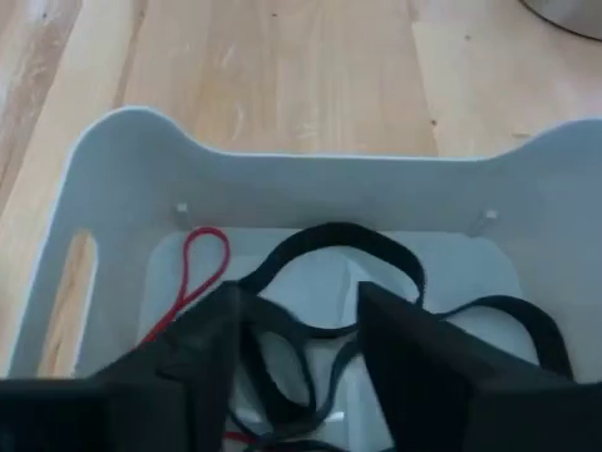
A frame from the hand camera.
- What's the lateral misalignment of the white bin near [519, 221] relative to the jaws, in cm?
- 9.9 cm to the right
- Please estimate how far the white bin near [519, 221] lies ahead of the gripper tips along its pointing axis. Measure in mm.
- 64 mm
